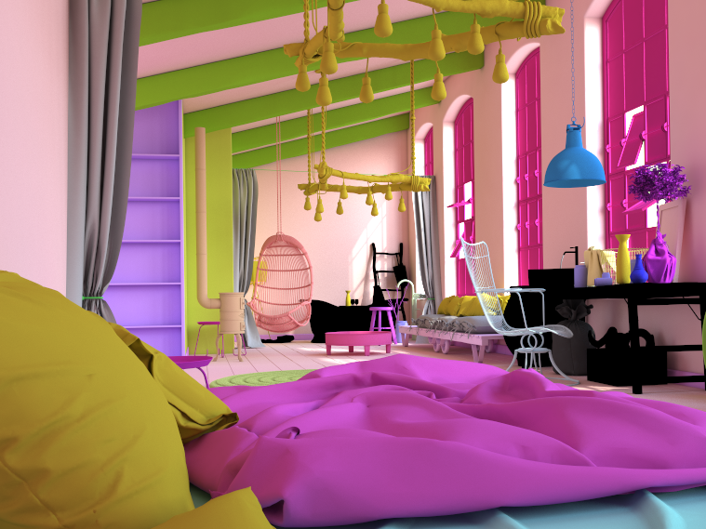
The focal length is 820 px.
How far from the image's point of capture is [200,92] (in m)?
8.48

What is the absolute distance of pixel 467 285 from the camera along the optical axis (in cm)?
1259

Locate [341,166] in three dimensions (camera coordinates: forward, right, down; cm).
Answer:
(1509, -20, -177)

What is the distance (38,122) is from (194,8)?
120 inches

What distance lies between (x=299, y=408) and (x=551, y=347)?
6185mm

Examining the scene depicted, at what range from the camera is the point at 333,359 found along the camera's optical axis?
32.7ft

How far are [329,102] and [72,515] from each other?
13.1ft

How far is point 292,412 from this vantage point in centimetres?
247

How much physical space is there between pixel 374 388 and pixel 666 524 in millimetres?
1194

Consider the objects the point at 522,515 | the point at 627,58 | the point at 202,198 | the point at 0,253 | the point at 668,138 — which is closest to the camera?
the point at 522,515

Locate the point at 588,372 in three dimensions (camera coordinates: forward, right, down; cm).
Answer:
(697, 201, 92)

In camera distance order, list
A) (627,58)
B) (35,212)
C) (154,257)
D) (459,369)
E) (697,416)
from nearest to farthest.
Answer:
1. (697,416)
2. (459,369)
3. (35,212)
4. (627,58)
5. (154,257)

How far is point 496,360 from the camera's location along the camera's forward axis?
941cm

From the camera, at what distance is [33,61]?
364 centimetres

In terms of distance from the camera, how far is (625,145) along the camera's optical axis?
7861 millimetres

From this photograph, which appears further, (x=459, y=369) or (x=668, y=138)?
(x=668, y=138)

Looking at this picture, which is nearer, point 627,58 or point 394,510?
point 394,510

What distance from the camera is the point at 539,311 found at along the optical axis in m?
8.28

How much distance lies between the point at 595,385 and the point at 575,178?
67.6 inches

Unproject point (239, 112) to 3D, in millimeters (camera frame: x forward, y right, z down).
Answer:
(10566, -1435, -1929)

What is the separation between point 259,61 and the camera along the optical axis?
8.60m

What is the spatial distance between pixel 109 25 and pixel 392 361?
2692mm

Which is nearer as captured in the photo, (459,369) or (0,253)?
(0,253)
